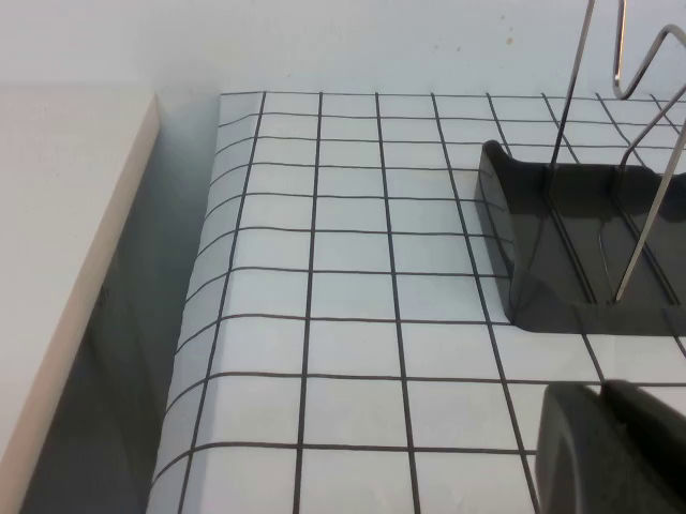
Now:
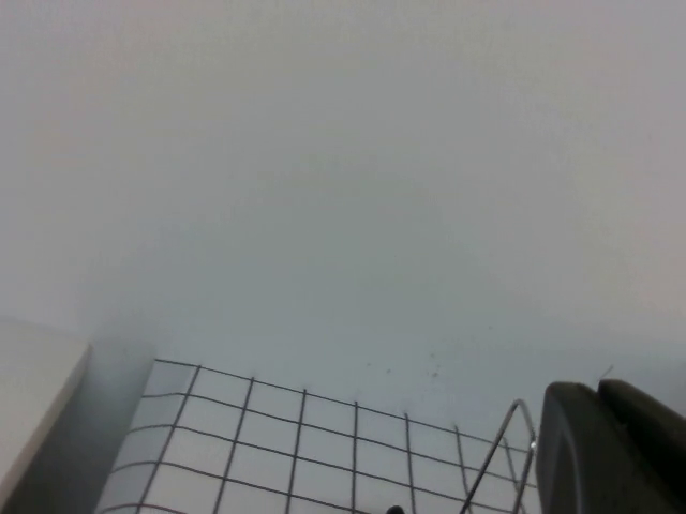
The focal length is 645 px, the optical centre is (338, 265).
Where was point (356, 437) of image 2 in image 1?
[438, 118]
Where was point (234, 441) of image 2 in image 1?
[317, 139]
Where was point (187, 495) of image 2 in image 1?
[284, 182]
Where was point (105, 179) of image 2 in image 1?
out of view
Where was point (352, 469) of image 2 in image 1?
[440, 141]
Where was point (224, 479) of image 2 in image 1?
[316, 166]
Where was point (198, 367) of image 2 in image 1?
[264, 92]
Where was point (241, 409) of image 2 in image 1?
[317, 116]
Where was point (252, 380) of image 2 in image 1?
[321, 94]
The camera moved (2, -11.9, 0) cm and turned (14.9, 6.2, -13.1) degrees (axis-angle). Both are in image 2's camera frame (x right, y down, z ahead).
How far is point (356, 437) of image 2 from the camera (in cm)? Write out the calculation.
Same point in image 1: (438, 118)
Lens distortion: small
Corrected for the turn = (438, 118) rotated by (-14.9, -6.2, 13.1) degrees = (377, 305)
Parallax in y = 305 - 437 = -132 px
Pixels from centre = 305 - 265 = 40 px
Depth = (focal length * move down - pixels from centre * move ahead) / parallax = (645 * (-11.9) - 40 * 0) / (-132) = (-7675.5 - 0) / (-132) = -7675.5 / (-132) = 58.1 cm
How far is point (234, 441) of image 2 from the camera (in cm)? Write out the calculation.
Same point in image 1: (317, 139)
Lens distortion: small
Corrected for the turn = (317, 139) rotated by (-14.9, -6.2, 13.1) degrees = (258, 297)
Parallax in y = 297 - 441 = -144 px
Pixels from centre = 297 - 265 = 32 px
Depth = (focal length * move down - pixels from centre * move ahead) / parallax = (645 * (-11.9) - 32 * 0) / (-144) = (-7675.5 - 0) / (-144) = -7675.5 / (-144) = 53.3 cm
